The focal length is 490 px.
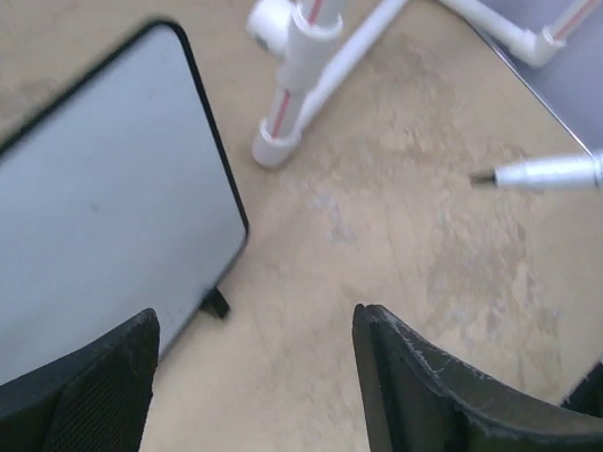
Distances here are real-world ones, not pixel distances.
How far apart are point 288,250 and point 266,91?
0.182 meters

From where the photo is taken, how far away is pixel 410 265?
47.4 cm

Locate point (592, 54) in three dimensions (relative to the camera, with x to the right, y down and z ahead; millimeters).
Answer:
(357, -210, 603)

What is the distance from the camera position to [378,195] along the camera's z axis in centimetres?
49.9

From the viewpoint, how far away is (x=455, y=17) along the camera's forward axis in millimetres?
654

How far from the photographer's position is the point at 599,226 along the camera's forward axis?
0.565m

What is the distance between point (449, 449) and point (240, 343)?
1.140ft

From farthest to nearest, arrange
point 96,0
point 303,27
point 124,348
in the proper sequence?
point 96,0 → point 303,27 → point 124,348

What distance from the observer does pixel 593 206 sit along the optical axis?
0.575 meters

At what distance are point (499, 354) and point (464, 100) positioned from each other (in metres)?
0.303

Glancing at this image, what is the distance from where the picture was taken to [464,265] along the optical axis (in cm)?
49.1

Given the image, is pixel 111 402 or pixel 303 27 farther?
pixel 303 27

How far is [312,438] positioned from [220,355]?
0.324 feet

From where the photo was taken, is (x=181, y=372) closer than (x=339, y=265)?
Yes

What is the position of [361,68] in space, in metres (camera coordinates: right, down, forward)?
(0.069, -0.182, 0.568)

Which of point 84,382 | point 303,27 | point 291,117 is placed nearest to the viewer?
point 84,382

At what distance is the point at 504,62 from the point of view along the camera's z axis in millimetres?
643

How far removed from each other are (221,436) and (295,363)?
0.082 meters

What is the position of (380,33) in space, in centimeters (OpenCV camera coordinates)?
(9.3, -22.7, 57.8)

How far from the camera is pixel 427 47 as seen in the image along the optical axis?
0.616 m

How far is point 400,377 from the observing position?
3.76 inches

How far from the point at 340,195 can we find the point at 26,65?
1.069 ft

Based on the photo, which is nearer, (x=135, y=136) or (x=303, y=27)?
(x=135, y=136)
